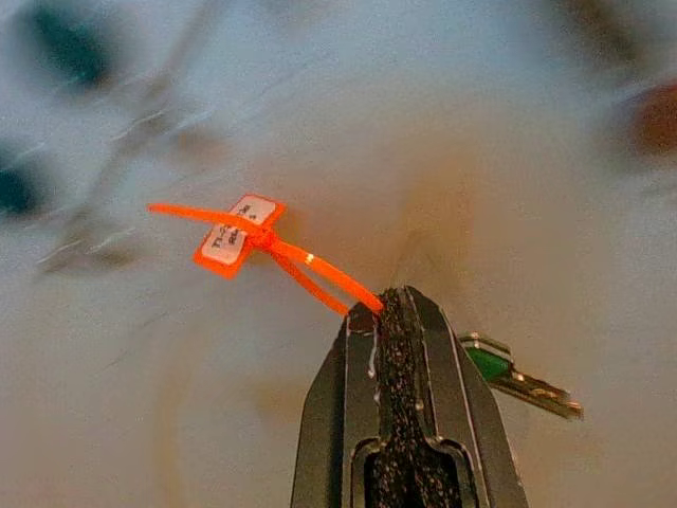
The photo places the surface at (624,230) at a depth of 12.1 centimeters.
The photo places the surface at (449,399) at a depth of 7.0 centimeters.
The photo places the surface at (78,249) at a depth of 12.0 centimeters.
